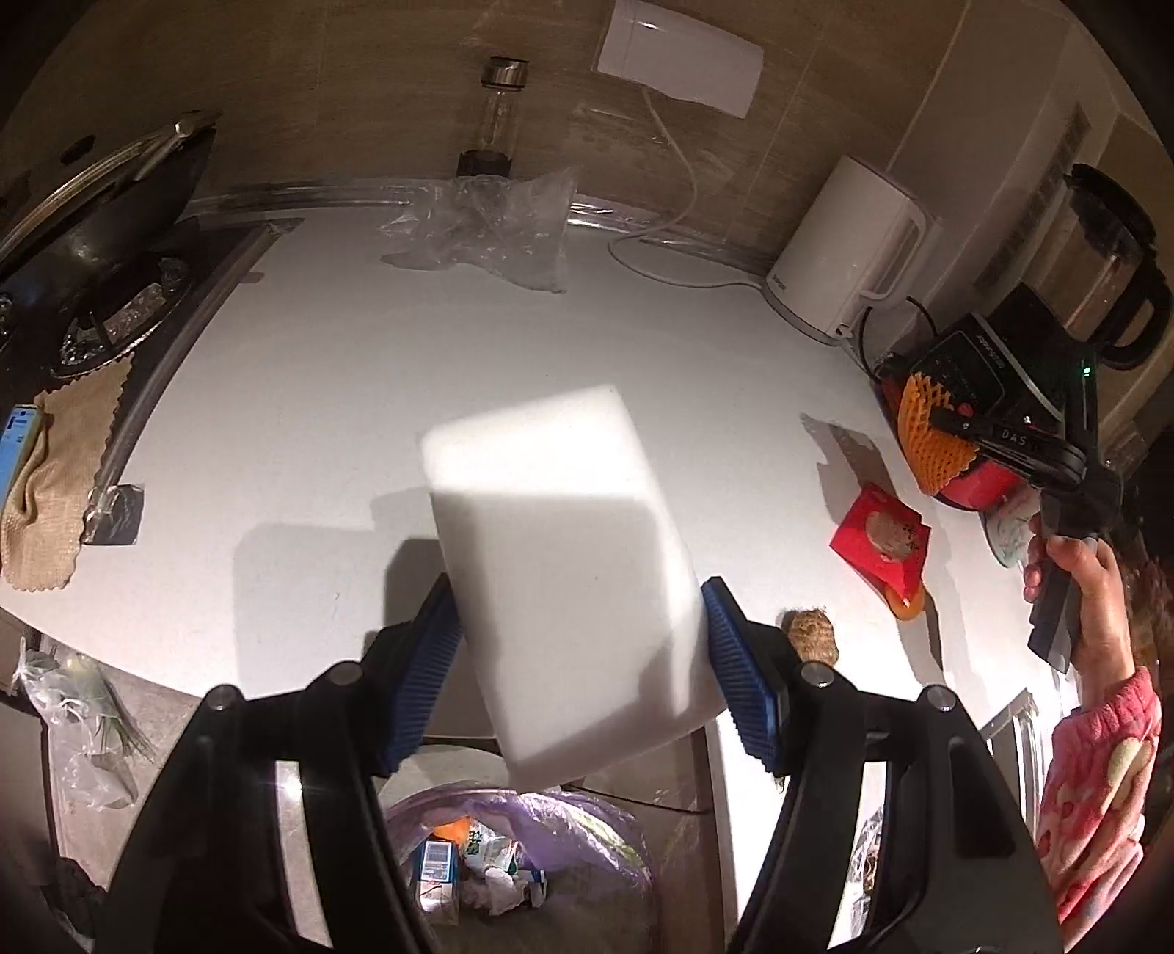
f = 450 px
Give me the depth of the red packet. Answer in cm. Answer in a sentence.
It's 32.8 cm away.
Estimate the camera's range to the white foam block near 577,591. Answer in cm. Answer in a sentence.
It's about 10.7 cm away.
Would you mind estimating how wide the white foam block near 577,591 is in cm? Answer in a sentence.
I'd put it at 6.0 cm.
